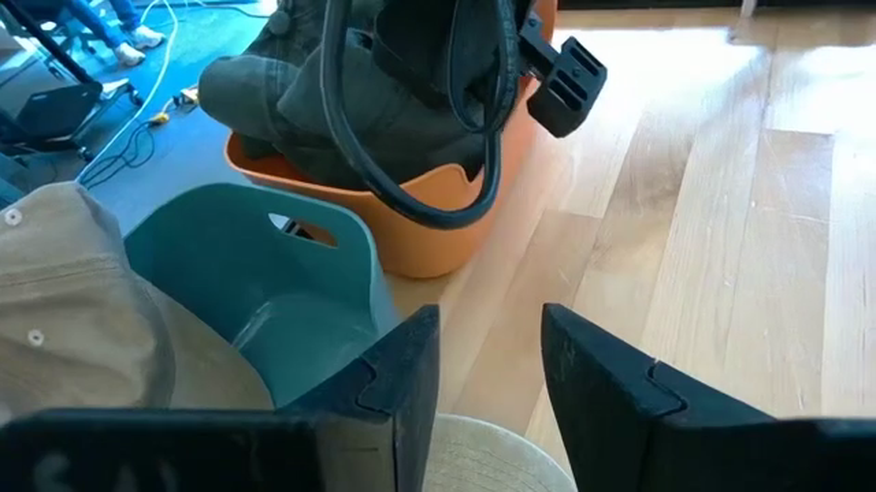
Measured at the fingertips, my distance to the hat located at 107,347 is 0.215m.
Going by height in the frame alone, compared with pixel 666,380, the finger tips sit higher.
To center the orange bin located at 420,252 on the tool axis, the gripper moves 0.025m to the left and 0.052m down.
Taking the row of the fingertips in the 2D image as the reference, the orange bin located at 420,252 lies above it.
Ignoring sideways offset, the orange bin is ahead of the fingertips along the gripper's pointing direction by 0.194m.
